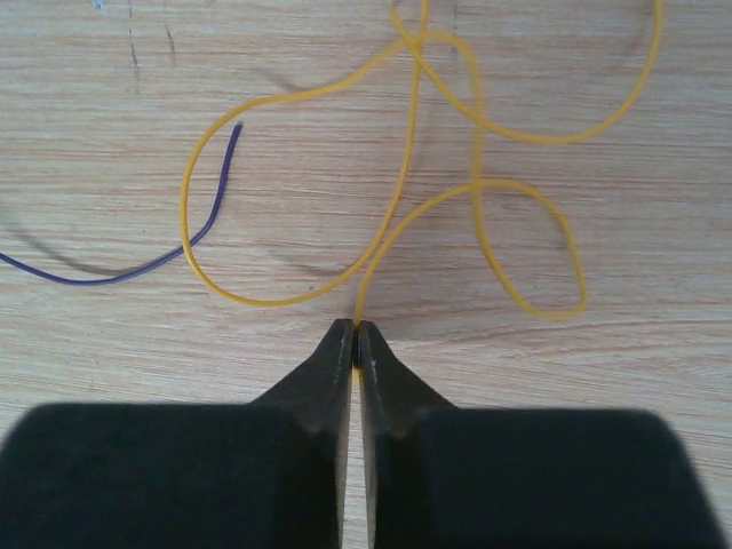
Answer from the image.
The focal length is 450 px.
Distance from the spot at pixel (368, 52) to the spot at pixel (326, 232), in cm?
Somewhere around 5.7 cm.
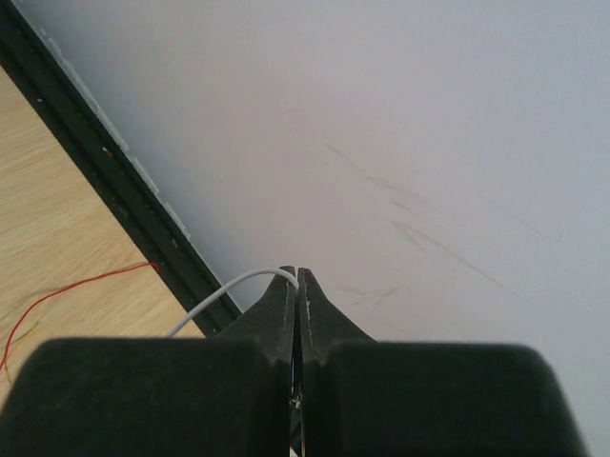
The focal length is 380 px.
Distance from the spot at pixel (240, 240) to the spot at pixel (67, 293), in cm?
Somewhere around 17.5 cm.
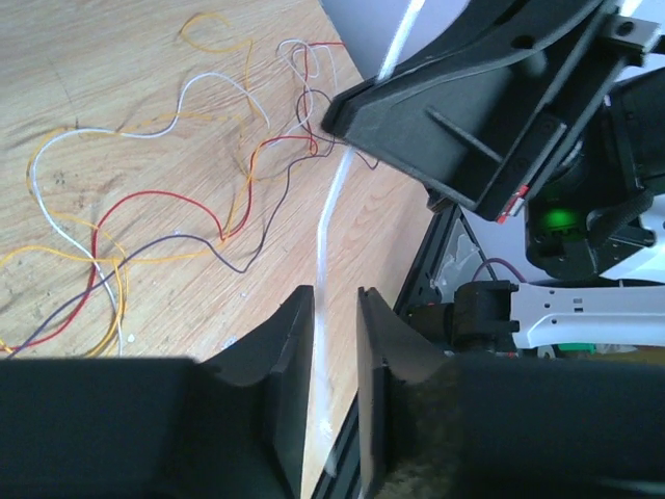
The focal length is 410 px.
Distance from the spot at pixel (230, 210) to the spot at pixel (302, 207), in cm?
Somewhere around 10.0 cm.
